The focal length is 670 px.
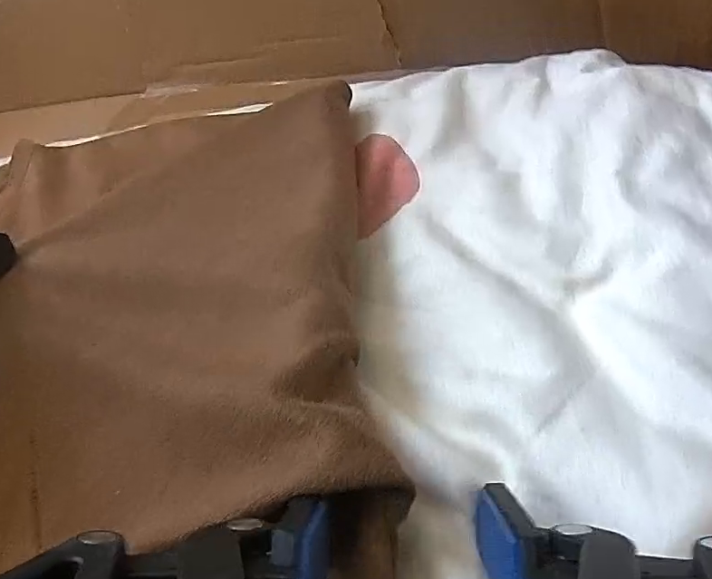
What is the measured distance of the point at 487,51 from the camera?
34.2 centimetres

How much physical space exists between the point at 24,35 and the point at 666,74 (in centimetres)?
49.5

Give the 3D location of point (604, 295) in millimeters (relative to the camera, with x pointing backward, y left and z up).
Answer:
(-190, -73, -1)

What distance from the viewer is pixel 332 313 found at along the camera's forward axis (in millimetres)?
185

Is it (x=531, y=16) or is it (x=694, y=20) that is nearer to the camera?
(x=694, y=20)

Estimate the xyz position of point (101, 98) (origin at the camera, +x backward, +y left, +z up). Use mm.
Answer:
(-503, 206, 155)

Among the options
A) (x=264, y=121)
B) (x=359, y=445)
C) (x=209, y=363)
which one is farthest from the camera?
(x=264, y=121)

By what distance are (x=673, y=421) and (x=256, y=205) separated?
0.505ft

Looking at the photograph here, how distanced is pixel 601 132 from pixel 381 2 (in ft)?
0.547

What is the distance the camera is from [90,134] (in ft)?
1.470

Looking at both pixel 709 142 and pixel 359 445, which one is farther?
pixel 709 142

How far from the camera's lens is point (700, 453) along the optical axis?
0.144 m

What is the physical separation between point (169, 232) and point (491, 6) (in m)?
0.203

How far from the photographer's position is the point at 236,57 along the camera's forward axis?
1.384 feet

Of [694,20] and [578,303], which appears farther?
[694,20]

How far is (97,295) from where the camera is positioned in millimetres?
220

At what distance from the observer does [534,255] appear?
0.210 meters

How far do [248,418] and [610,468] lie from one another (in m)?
0.087

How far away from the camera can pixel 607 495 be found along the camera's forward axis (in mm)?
145

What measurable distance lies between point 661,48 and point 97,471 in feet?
0.991

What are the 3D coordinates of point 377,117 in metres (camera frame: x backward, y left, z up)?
(-0.295, -0.008, 0.077)

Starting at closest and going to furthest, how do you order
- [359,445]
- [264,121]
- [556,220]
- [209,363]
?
[359,445]
[209,363]
[556,220]
[264,121]

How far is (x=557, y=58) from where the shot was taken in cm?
28.6
